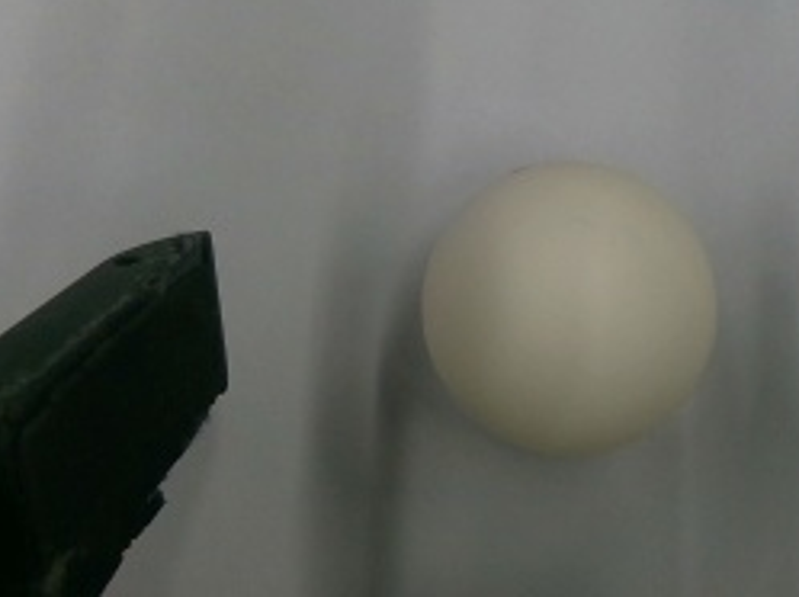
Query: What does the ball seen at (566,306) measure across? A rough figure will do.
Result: approx. 4 cm
